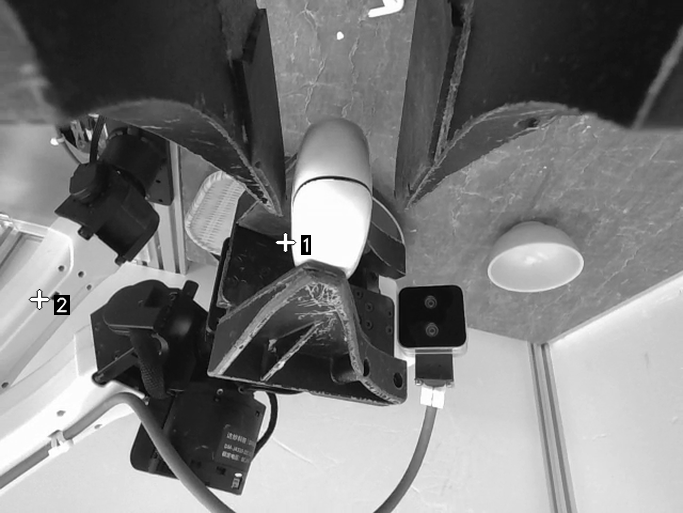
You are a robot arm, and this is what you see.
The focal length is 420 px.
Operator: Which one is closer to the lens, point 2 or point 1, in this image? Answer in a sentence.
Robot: Of point 2 and point 1, the one in front from the camera's view is point 1.
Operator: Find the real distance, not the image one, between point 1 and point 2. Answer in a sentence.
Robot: The vector from point 1 to point 2 has a length of 301 millimetres.
